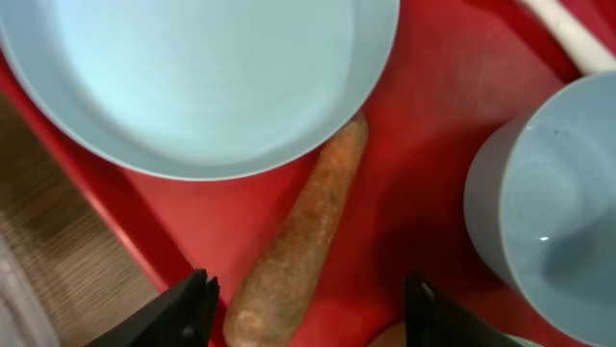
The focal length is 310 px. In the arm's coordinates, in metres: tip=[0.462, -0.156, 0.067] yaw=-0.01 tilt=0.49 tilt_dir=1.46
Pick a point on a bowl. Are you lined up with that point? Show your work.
Bowl: at (549, 201)
Where the gripper would land: (301, 253)
Gap right in the picture ≈ 0.143 m
Gap up in the picture ≈ 0.022 m
Picture right, in the arm's axes = (cos(yaw), sin(yaw)) = (cos(-0.01), sin(-0.01)) = (1.000, -0.010)
Picture up, in the arm's axes = (-sin(yaw), cos(yaw)) = (0.010, 1.000)
Move = gap right × picture right + gap up × picture up = 0.143 × (1.000, -0.010) + 0.022 × (0.010, 1.000) = (0.143, 0.021) m
Target = tip + move = (0.462, -0.156) + (0.143, 0.021) = (0.605, -0.135) m
Length of the move = √(0.143² + 0.021²) = 0.145 m
Lined up (within 0.02 m)? 0.145 ≥ 0.02, so no
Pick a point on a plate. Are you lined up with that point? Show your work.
Plate: at (192, 78)
Where the gripper would land: (301, 253)
Gap right in the picture ≈ -0.056 m
Gap up in the picture ≈ 0.084 m
Picture right, in the arm's axes = (cos(yaw), sin(yaw)) = (cos(-0.01), sin(-0.01)) = (1.000, -0.010)
Picture up, in the arm's axes = (-sin(yaw), cos(yaw)) = (0.010, 1.000)
Move = gap right × picture right + gap up × picture up = -0.056 × (1.000, -0.010) + 0.084 × (0.010, 1.000) = (-0.055, 0.085) m
Target = tip + move = (0.462, -0.156) + (-0.055, 0.085) = (0.407, -0.071) m
Length of the move = √((-0.055)² + 0.085²) = 0.101 m
Lined up (within 0.02 m)? 0.101 ≥ 0.02, so no
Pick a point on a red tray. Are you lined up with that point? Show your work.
Red tray: at (414, 125)
Where the gripper would land: (301, 253)
Gap right in the picture ≈ 0.063 m
Gap up in the picture ≈ 0.064 m
Picture right, in the arm's axes = (cos(yaw), sin(yaw)) = (cos(-0.01), sin(-0.01)) = (1.000, -0.010)
Picture up, in the arm's axes = (-sin(yaw), cos(yaw)) = (0.010, 1.000)
Move = gap right × picture right + gap up × picture up = 0.063 × (1.000, -0.010) + 0.064 × (0.010, 1.000) = (0.064, 0.063) m
Target = tip + move = (0.462, -0.156) + (0.064, 0.063) = (0.526, -0.093) m
Length of the move = √(0.064² + 0.063²) = 0.090 m
Lined up (within 0.02 m)? 0.090 ≥ 0.02, so no
